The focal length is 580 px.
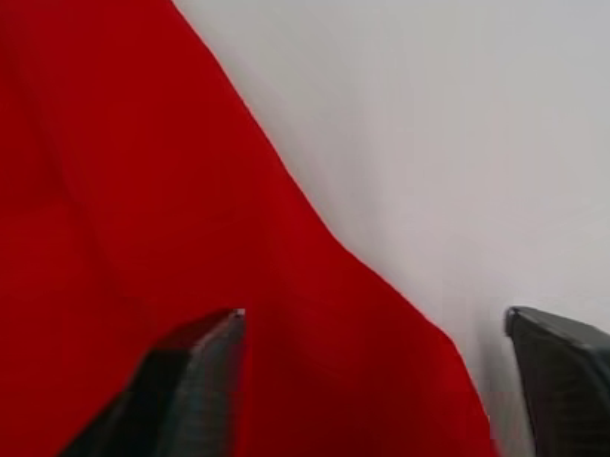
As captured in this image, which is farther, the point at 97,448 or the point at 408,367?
the point at 408,367

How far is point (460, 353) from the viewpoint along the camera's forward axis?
0.346 feet

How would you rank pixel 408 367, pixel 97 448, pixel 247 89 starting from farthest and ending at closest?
pixel 247 89, pixel 408 367, pixel 97 448

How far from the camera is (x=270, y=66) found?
14.1 cm

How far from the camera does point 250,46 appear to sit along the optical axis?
0.472ft

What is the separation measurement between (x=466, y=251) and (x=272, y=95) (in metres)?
0.06

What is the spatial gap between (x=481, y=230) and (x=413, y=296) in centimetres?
2.0

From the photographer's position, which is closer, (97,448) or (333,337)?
(97,448)

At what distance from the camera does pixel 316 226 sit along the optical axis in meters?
0.12

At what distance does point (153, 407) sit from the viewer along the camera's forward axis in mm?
67

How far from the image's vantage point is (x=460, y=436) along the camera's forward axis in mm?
93

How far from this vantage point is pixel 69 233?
0.404ft

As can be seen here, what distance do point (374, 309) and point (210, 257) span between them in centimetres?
3.4

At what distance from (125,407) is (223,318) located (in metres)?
0.03

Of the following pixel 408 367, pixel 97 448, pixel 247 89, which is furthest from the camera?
pixel 247 89

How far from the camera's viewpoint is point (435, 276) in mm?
115

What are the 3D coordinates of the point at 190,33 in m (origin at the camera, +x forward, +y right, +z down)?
(0.144, -0.027, -0.046)

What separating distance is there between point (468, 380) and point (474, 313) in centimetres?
1.5

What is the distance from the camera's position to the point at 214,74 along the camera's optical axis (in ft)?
0.46

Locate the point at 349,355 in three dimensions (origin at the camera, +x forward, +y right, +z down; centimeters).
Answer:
(10.3, 0.8, 2.3)

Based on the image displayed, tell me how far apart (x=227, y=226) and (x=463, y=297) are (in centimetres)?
4.9

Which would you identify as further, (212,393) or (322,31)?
(322,31)

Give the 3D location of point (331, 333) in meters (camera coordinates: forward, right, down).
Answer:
(0.105, 0.005, 0.019)
